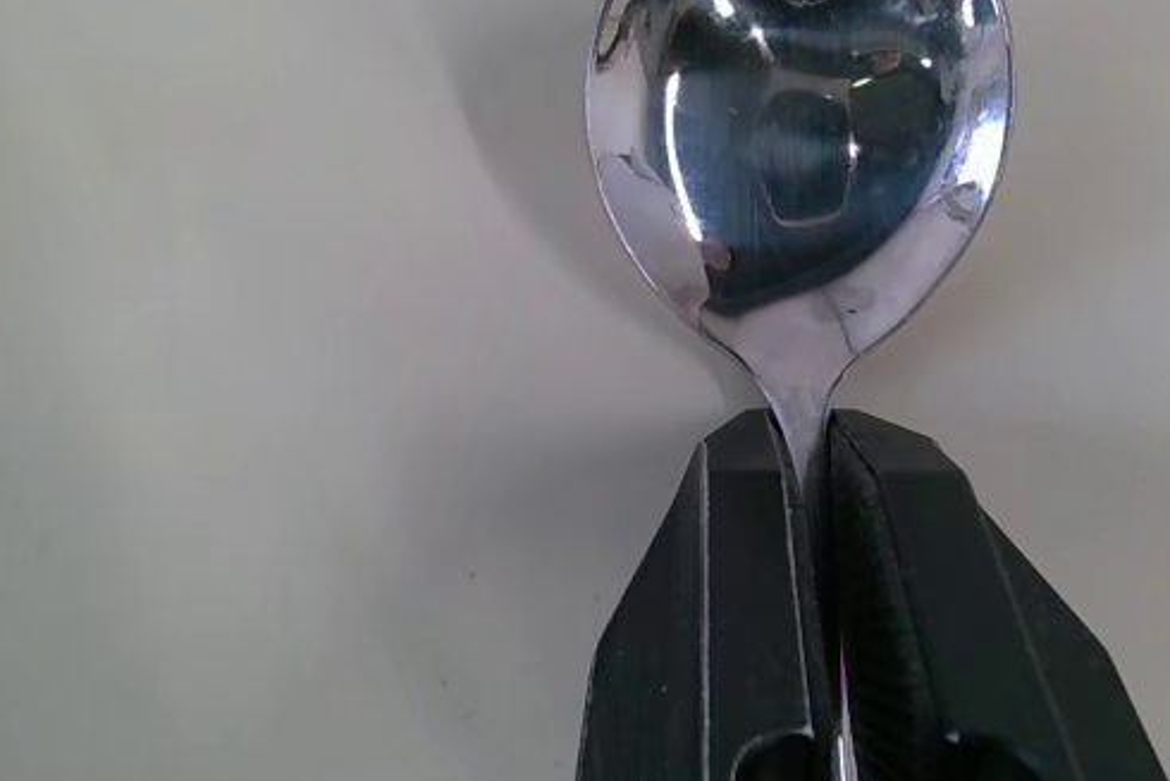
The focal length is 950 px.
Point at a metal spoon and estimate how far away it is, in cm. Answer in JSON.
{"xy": [798, 99], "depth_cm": 9.7}
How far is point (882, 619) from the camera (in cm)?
6.7
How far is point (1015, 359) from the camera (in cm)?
10.9
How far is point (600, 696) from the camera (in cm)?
6.2
